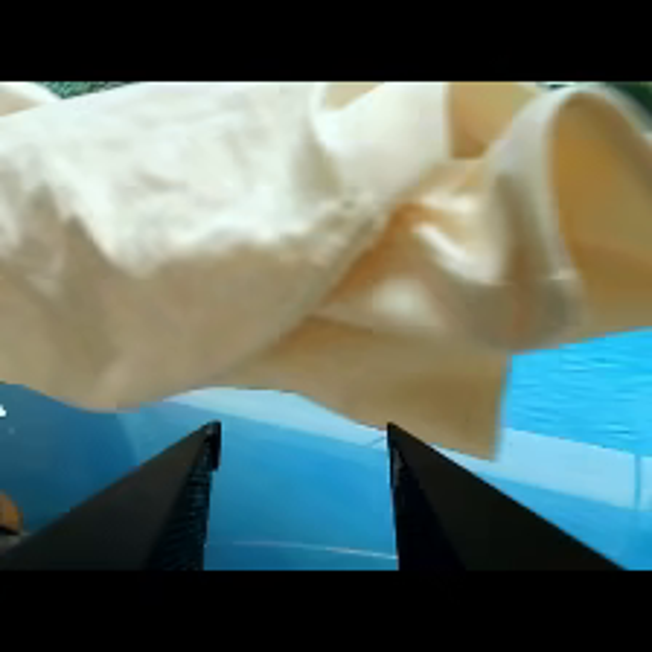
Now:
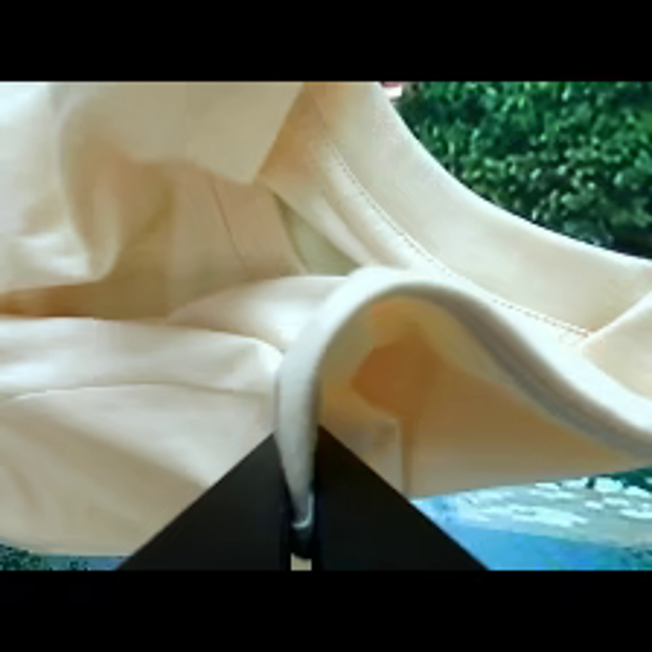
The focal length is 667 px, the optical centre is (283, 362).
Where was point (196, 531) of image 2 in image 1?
on the gripper
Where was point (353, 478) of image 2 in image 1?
on the gripper
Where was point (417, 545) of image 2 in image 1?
on the gripper
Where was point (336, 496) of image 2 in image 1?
on the gripper
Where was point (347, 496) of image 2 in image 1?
on the gripper
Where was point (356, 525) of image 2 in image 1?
on the gripper
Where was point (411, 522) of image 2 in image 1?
on the gripper
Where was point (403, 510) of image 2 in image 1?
on the gripper
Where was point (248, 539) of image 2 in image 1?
on the gripper
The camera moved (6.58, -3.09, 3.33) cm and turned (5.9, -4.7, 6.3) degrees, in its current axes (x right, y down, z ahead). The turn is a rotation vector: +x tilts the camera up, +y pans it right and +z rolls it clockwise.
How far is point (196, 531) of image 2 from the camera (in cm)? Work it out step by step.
In image 1: it moves with the camera, so can't triangulate
Estimated depth ≈ 10.9 cm
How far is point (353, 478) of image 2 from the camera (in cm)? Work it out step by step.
In image 1: it moves with the camera, so can't triangulate
Estimated depth ≈ 12.9 cm
